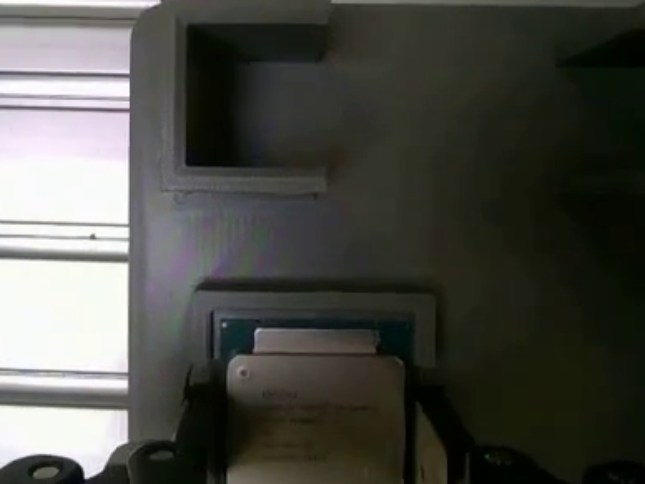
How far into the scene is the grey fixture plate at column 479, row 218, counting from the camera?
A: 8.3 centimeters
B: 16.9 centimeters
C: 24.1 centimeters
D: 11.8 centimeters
B: 16.9 centimeters

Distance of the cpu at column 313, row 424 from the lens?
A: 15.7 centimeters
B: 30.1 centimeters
A: 15.7 centimeters

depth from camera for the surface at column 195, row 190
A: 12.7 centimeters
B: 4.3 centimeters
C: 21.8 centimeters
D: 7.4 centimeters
A: 12.7 centimeters

